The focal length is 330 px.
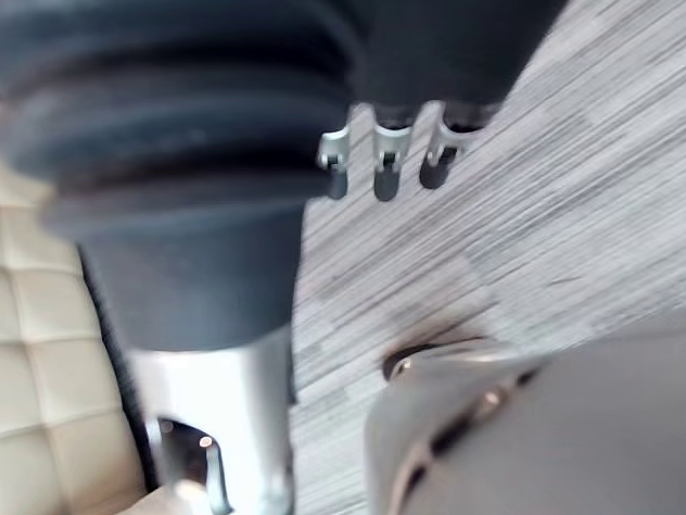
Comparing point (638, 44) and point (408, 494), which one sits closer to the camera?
point (408, 494)

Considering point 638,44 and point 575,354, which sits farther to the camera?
point 638,44

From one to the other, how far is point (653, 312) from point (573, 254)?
119 millimetres

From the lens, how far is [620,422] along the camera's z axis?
0.380 feet

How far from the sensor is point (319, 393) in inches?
23.99

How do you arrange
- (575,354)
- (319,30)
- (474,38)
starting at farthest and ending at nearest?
(575,354) > (474,38) > (319,30)

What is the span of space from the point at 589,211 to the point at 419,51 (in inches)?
20.45

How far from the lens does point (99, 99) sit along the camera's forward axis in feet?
0.144

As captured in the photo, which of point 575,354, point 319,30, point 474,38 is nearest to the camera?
point 319,30

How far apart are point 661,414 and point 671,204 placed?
465mm

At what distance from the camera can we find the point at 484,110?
0.085 meters

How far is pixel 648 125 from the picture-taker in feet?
1.446

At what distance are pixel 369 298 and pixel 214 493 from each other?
514 mm

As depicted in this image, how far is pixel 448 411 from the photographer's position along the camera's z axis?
0.195 meters

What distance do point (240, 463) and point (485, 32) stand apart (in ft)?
0.349

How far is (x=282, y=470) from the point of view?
0.081 metres

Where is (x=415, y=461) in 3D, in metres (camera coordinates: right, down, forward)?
(0.041, 0.115, 0.180)

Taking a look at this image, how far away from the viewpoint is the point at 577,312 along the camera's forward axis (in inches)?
18.22

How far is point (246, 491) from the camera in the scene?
0.251 feet

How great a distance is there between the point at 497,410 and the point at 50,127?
0.628 feet

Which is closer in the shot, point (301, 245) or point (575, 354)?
point (301, 245)

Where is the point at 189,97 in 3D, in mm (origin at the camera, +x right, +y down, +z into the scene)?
(-22, -23, 47)

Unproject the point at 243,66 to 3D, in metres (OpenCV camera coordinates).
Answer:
(-0.014, -0.027, 0.048)
